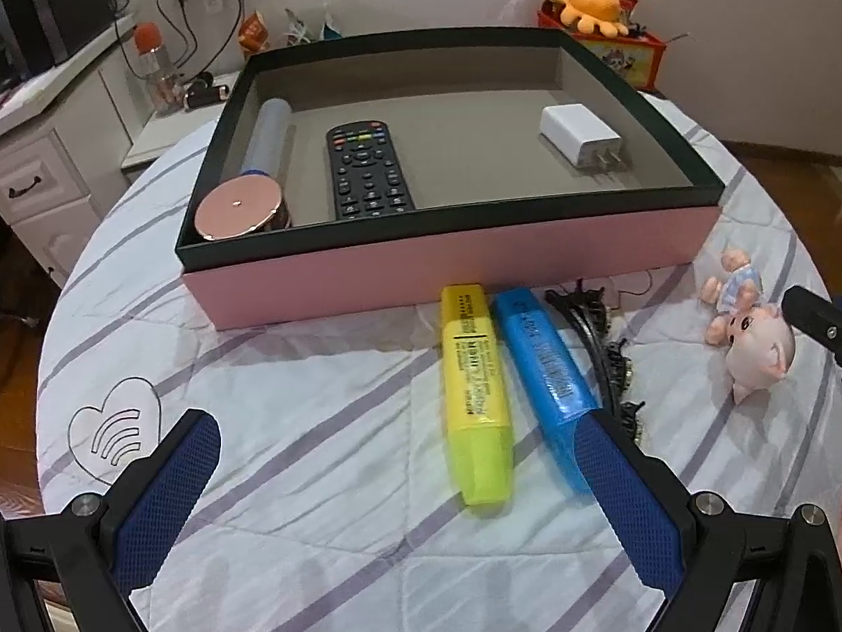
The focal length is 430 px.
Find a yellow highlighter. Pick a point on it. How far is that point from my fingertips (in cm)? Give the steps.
Where the fingertips would meet: pixel (392, 400), depth ≈ 13.1 cm
Yellow highlighter: pixel (474, 388), depth ≈ 17.0 cm
Ahead = object depth - fingertip depth = 17.0 - 13.1 = 3.9 cm
Right of the fingertips ≈ 3.3 cm
Down from the fingertips ≈ 0.6 cm
Straight-line distance = √(ahead² + right² + down²) = √(3.9² + 3.3² + 0.6²) = 5.1 cm
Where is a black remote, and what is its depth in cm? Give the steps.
Location: (366, 169)
Opposite edges: (331, 173), (399, 165)
Apparent span = √((399 - 331)² + (173 - 165)²) = 68 px
Actual span ≈ 4.1 cm
Depth = focal length · actual span / apparent span = 430 · 4.1 / 68 = 25.9 cm
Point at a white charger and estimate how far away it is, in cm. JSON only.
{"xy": [578, 139], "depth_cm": 25.2}
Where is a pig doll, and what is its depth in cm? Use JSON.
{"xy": [746, 333], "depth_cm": 14.7}
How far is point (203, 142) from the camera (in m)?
0.33
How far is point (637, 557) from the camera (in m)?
0.07
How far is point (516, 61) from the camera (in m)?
0.33
